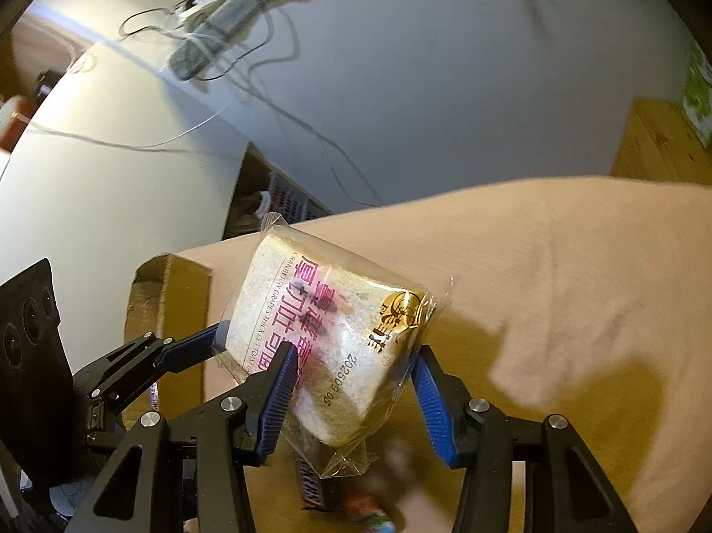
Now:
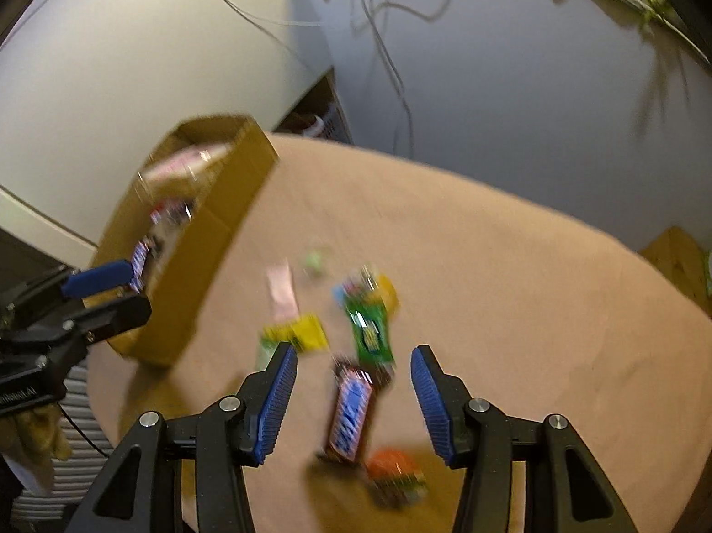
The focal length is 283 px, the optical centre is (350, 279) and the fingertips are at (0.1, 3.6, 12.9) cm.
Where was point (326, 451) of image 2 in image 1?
[305, 503]
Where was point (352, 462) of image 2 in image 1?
[330, 510]
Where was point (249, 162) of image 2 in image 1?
[182, 290]
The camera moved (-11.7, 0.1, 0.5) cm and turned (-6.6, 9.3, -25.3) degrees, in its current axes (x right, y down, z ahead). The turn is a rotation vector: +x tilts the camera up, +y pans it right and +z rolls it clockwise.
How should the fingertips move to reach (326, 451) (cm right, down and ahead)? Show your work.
Same point in image 1: (305, 503)
Lens distortion: too large to triangulate
Estimated depth ≈ 17.1 cm
Right of the camera ≈ -1.7 cm
Down from the camera ≈ 12.1 cm
Offset = (right, down, depth) - fingertips = (-1.7, 12.1, 17.1) - (0.1, 3.6, 12.9) = (-1.8, 8.5, 4.2) cm
Would the fingertips close on that exact spot? no
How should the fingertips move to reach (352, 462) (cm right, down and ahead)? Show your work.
Same point in image 1: (330, 510)
Lens distortion: too large to triangulate
Estimated depth ≈ 16.6 cm
Right of the camera ≈ 0.1 cm
Down from the camera ≈ 12.7 cm
Offset = (right, down, depth) - fingertips = (0.1, 12.7, 16.6) - (0.1, 3.6, 12.9) = (0.0, 9.1, 3.7) cm
Would the fingertips close on that exact spot? no
